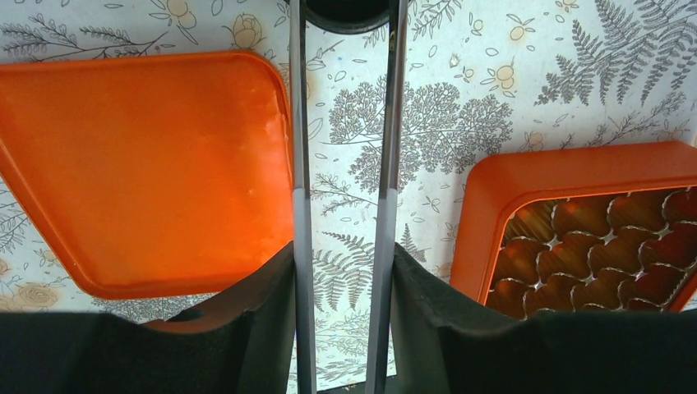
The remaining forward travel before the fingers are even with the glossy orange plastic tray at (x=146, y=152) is 9.4 cm.
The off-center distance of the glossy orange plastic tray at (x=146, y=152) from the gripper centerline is 13.4 cm to the left.
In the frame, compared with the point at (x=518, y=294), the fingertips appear higher.
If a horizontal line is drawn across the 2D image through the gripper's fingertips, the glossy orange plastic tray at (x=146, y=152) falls above it.
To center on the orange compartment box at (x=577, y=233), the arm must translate right.
